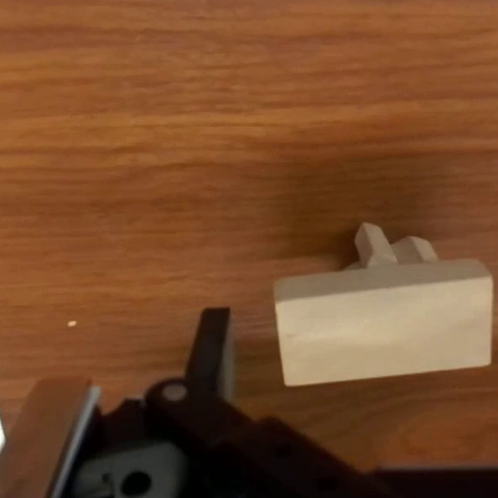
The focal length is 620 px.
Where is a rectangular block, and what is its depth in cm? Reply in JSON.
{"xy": [391, 319], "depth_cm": 16.2}
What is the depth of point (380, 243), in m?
0.185
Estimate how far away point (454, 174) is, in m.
0.192
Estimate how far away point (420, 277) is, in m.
0.162
